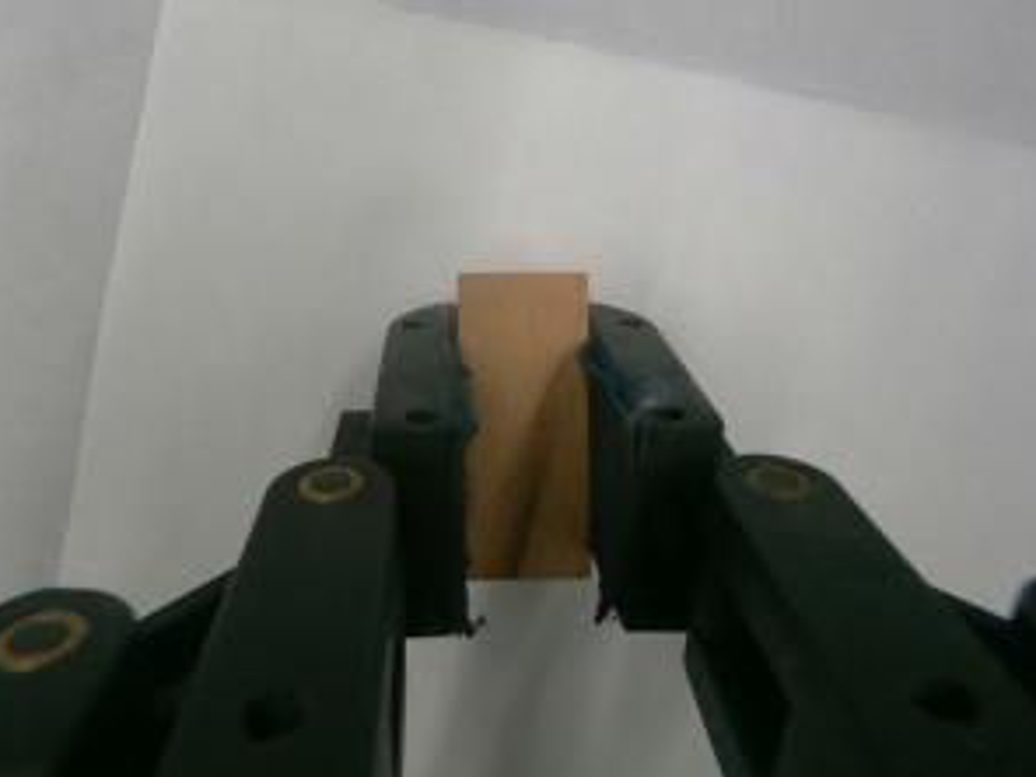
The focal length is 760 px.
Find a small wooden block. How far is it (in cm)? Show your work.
Position in the image: (523, 309)
Opposite edges: (522, 274), (526, 574)
Span in the image = √((526 − 522)² + (574 − 274)²) = 300 px
Actual span ≈ 3.9 cm
Distance from the camera = focal length × actual span / span in the image = 760 × 3.9 / 300 = 9.9 cm
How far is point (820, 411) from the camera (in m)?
0.110
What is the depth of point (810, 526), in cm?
7.1
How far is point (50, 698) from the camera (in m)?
0.054
